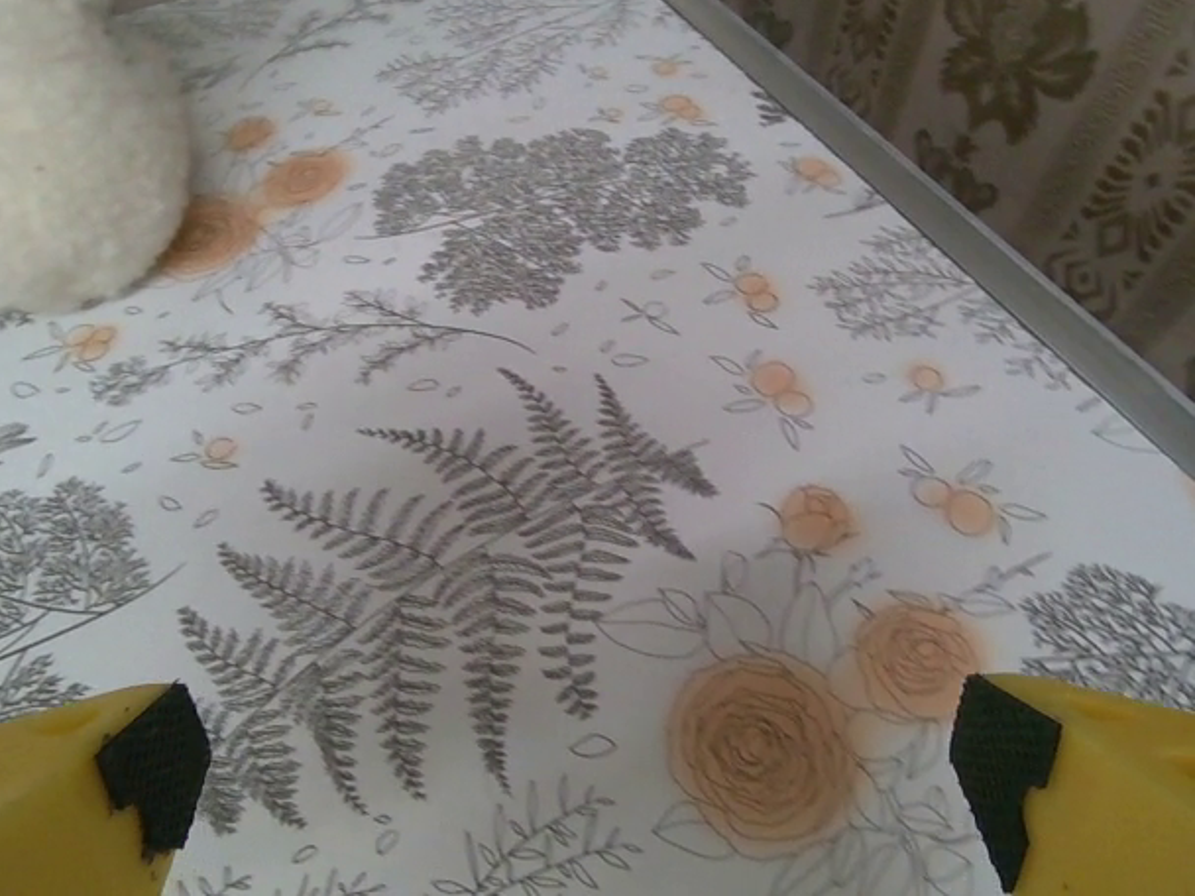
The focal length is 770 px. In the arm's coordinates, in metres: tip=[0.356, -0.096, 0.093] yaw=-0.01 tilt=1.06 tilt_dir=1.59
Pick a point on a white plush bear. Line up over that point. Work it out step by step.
White plush bear: pixel (61, 111)
Where the gripper would land: (600, 820)
Error right in the image ≈ -0.132 m
Error up in the image ≈ 0.159 m
Image right, in the arm's axes = (cos(yaw), sin(yaw)) = (cos(-0.01), sin(-0.01)) = (1.000, -0.010)
Image up, in the arm's axes = (-sin(yaw), cos(yaw)) = (0.010, 1.000)
Move = error right × image right + error up × image up = -0.132 × (1.000, -0.010) + 0.159 × (0.010, 1.000) = (-0.130, 0.160) m
Goal = tip + move = (0.356, -0.096) + (-0.130, 0.160) = (0.226, 0.064) m
Distance to move = √((-0.130)² + 0.160²) = 0.206 m
Lined up before the move (within 0.02 m)? 0.206 ≥ 0.02, so no
